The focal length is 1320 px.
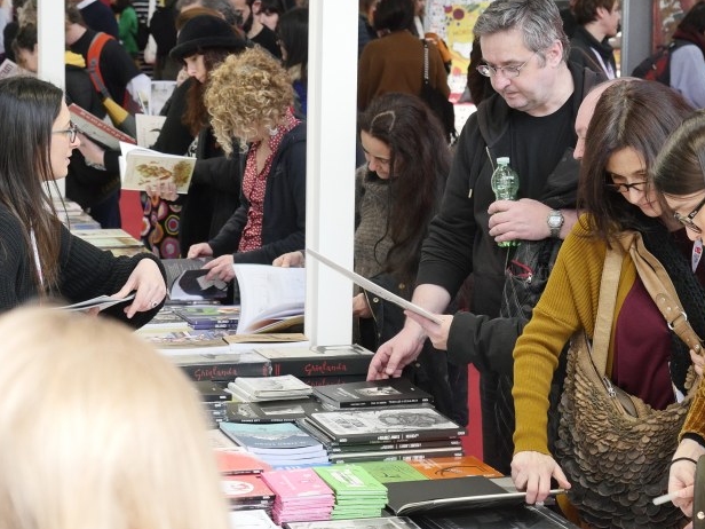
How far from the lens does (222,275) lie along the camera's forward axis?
419 centimetres

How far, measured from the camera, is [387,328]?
3.65m

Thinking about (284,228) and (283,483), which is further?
(284,228)

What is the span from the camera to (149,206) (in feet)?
17.9

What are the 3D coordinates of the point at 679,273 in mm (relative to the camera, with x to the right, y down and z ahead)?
(620, 16, 2487)

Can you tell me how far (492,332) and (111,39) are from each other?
14.2ft

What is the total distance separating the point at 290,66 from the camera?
636 centimetres

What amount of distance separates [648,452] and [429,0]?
8523mm

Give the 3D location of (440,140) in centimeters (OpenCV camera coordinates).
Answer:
(26, -37, 395)

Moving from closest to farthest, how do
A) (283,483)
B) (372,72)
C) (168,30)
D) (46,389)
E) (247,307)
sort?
(46,389) < (283,483) < (247,307) < (372,72) < (168,30)

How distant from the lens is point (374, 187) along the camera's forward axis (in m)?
4.03

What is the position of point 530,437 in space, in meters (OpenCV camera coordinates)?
(0.35, 0.34, 2.58)

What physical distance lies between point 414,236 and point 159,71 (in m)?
5.86

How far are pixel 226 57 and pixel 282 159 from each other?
920mm

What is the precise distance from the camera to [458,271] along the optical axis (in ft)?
10.8

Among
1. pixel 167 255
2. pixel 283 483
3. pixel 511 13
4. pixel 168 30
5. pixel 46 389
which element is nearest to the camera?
pixel 46 389

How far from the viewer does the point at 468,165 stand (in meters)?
3.24

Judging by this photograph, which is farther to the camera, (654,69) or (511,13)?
(654,69)

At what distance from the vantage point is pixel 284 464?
2653 millimetres

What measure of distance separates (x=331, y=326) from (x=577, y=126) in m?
1.03

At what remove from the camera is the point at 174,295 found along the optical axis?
424 centimetres

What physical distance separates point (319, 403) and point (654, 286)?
3.00 ft
